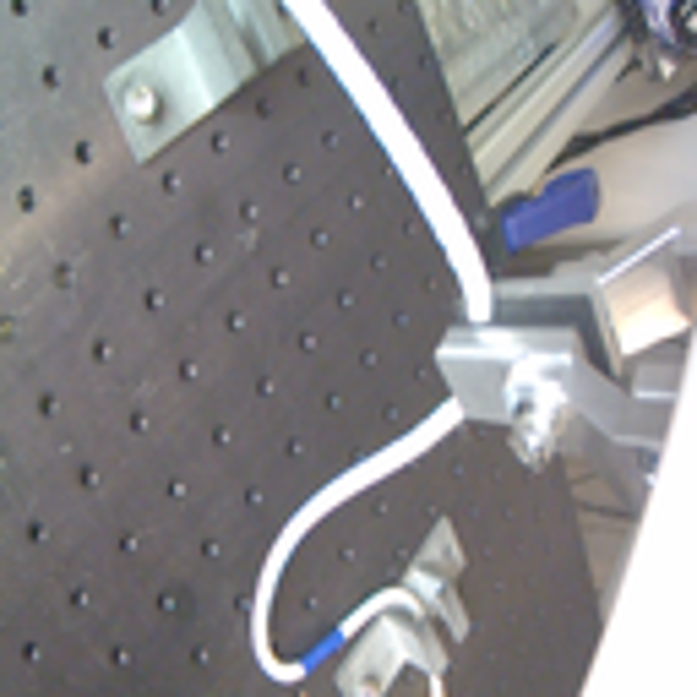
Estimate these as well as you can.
[request] Locate a metal fixture with one point. If something is missing from the image, reply missing.
[reply] (411, 639)
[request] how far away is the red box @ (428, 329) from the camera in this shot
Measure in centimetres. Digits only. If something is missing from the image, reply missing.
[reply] missing
